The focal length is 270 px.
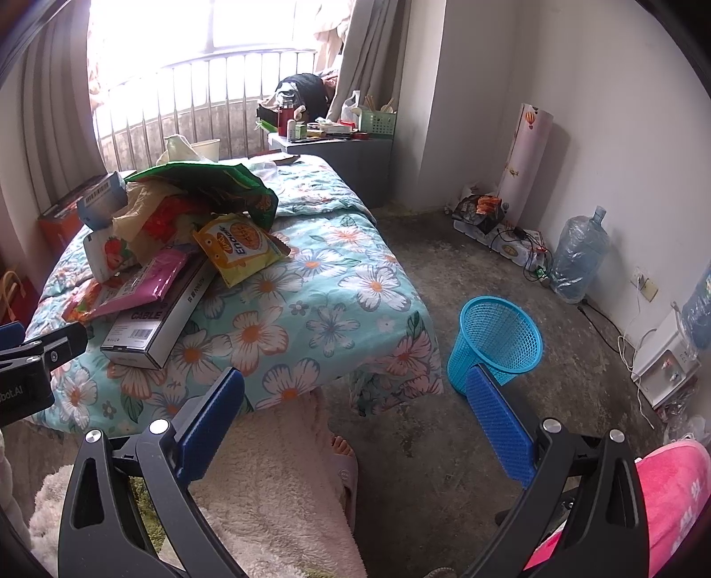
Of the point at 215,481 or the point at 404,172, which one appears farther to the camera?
the point at 404,172

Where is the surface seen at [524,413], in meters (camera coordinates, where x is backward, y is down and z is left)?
(-0.071, 0.039, -0.057)

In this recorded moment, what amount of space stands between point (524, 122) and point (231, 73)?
2.179m

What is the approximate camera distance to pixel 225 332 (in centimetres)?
23.4

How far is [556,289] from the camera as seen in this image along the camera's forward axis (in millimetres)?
1106

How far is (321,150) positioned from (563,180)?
4.286 ft

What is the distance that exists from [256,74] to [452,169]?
5.927 feet

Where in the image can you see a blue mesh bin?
(493, 343)

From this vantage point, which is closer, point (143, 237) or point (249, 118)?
point (143, 237)

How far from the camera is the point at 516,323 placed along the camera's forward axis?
702 millimetres

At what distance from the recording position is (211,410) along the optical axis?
0.078 meters

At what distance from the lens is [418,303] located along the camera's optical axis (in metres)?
0.293

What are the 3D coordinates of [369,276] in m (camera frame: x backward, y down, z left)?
(-0.306, -0.019, -0.019)

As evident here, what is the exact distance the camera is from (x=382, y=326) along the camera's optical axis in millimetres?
261

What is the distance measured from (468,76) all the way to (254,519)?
5.620ft

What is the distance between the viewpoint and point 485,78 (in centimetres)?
103.1

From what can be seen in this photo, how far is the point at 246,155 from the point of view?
2157 mm

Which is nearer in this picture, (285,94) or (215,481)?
(215,481)
